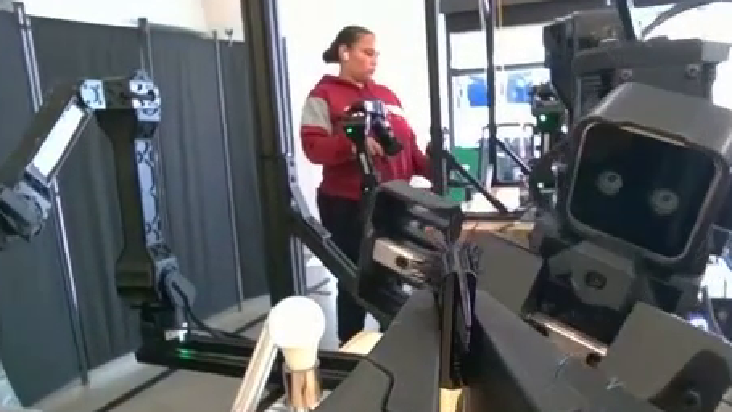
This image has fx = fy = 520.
<question>Compared to the spot at x=470, y=333, how much farther from the lens is the spot at x=205, y=226 (m)? Digits only.</question>
<answer>2.91</answer>
<question>Give an estimate of the distance between the spot at x=161, y=8 and the spot at x=240, y=313. [m] Digits only.</question>
<answer>1.72</answer>
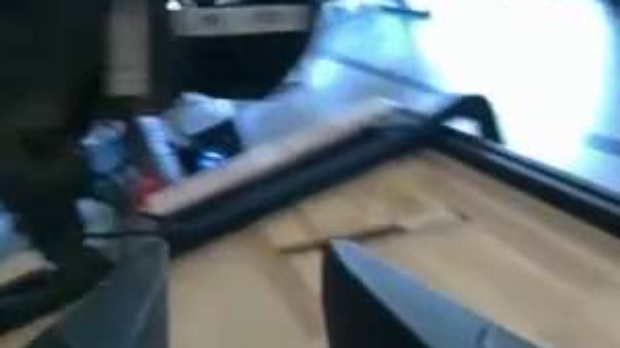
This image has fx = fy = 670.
<question>Compared to the spot at x=194, y=48, how much farther from the lens is the spot at x=361, y=62 (m)? Digits only.</question>
<answer>3.92</answer>
<question>Give an estimate of the distance between the spot at x=588, y=260 and the spot at x=283, y=231. [m] Digits only.</question>
<answer>0.25</answer>
